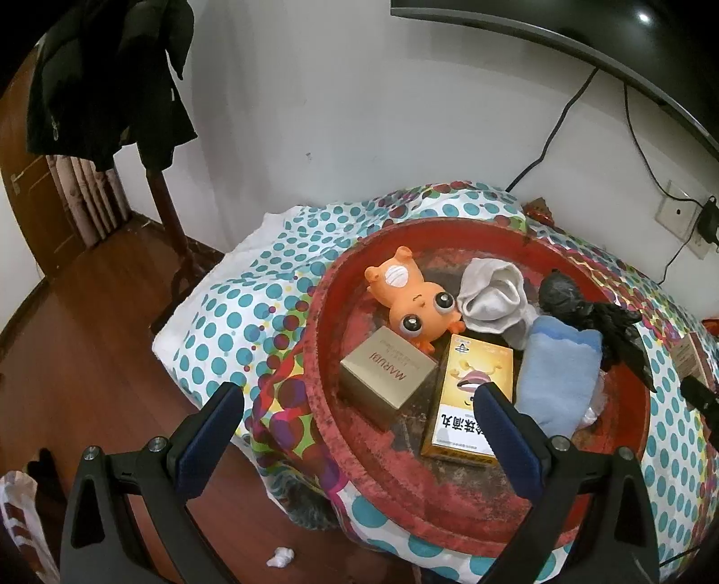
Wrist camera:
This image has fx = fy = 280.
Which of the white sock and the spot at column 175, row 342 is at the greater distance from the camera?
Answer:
spot at column 175, row 342
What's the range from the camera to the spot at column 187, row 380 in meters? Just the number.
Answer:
0.337
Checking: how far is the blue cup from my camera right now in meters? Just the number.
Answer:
Not visible.
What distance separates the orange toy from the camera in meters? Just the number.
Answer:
0.194
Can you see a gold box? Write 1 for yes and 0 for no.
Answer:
1
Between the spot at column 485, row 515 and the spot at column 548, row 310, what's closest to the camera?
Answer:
spot at column 485, row 515
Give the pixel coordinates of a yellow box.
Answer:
column 467, row 400
